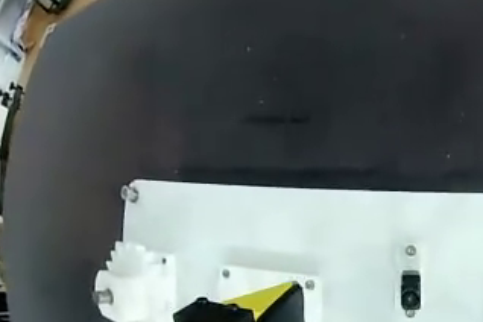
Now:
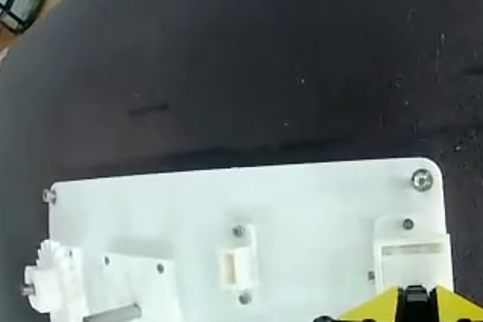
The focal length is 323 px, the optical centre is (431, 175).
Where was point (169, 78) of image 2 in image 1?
[304, 90]
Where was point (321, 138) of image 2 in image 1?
[480, 172]
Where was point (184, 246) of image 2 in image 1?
[335, 263]
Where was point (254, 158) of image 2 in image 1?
[416, 183]
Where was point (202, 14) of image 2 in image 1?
[338, 31]
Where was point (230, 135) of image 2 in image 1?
[388, 159]
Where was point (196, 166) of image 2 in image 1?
[348, 185]
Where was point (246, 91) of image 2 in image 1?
[404, 119]
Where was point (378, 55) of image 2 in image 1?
out of view
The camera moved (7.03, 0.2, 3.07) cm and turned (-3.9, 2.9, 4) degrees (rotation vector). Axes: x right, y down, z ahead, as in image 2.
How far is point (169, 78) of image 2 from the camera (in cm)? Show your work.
In image 1: (304, 90)
Lens distortion: too large to triangulate
Estimated depth ≈ 14.0 cm
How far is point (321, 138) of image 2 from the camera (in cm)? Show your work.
In image 1: (480, 172)
Lens distortion: too large to triangulate
Estimated depth ≈ 14.7 cm
